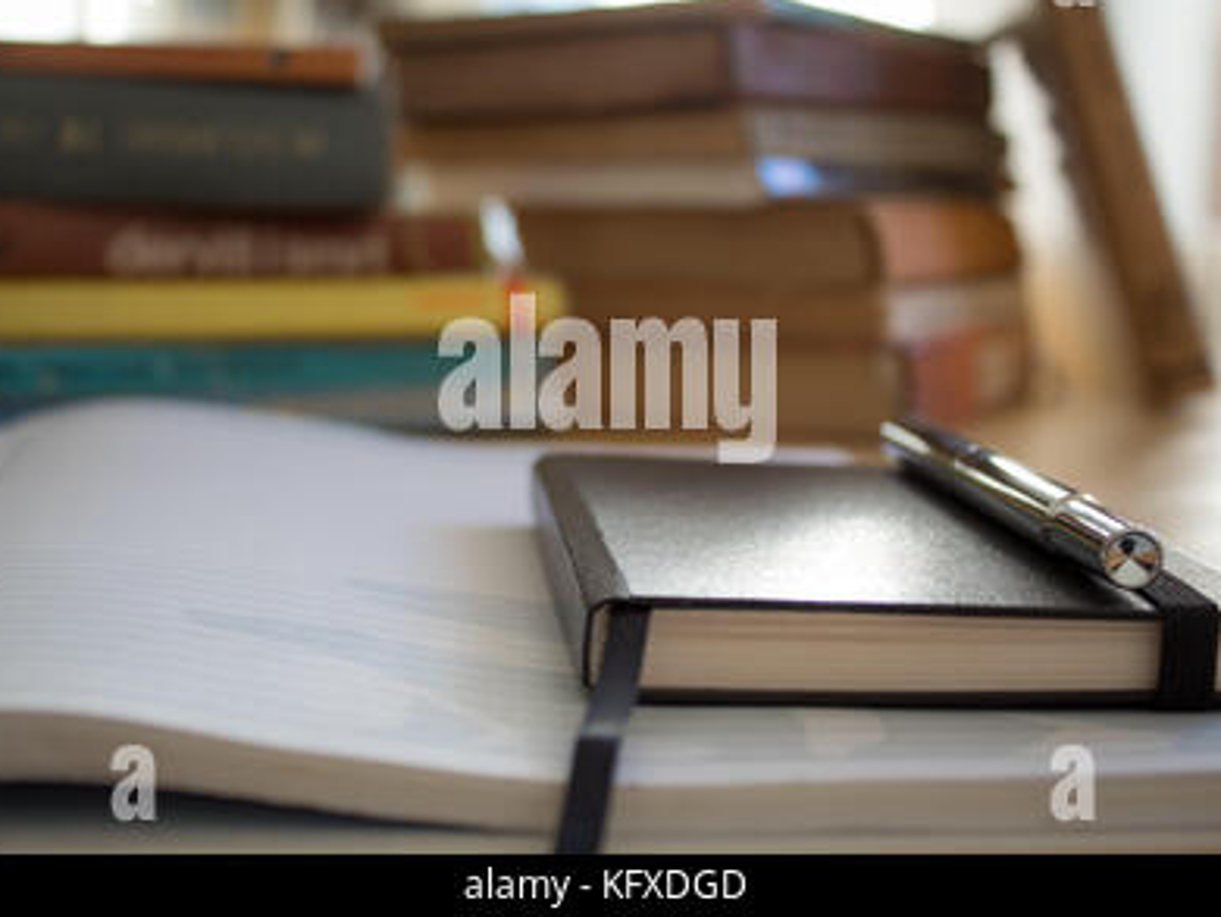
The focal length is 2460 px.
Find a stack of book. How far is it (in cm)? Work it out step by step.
Position in the image: (740, 189)
Endpoints: (383, 39), (1022, 308)
Apparent size = sqrt((1022 - 383)^2 + (308 - 39)^2) = 693 px
True size: about 21.6 cm
Depth = focal length * true size / apparent size = 2460 * 21.6 / 693 = 76.7 cm
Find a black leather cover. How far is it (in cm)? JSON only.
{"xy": [818, 555], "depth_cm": 49.3}
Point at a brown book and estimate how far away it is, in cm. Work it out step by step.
Position in the image: (674, 64)
Endpoints: (392, 64), (987, 70)
Apparent size = sqrt((987 - 392)^2 + (70 - 64)^2) = 595 px
True size: about 18.6 cm
Depth = focal length * true size / apparent size = 2460 * 18.6 / 595 = 76.9 cm
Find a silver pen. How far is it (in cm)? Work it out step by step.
Position in the image: (1028, 502)
Endpoints: (884, 427), (1159, 571)
Apparent size = sqrt((1159 - 884)^2 + (571 - 427)^2) = 310 px
True size: about 6.2 cm
Depth = focal length * true size / apparent size = 2460 * 6.2 / 310 = 49.2 cm
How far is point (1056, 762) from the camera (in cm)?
45.0
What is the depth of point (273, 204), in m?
0.749
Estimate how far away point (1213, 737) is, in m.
0.461
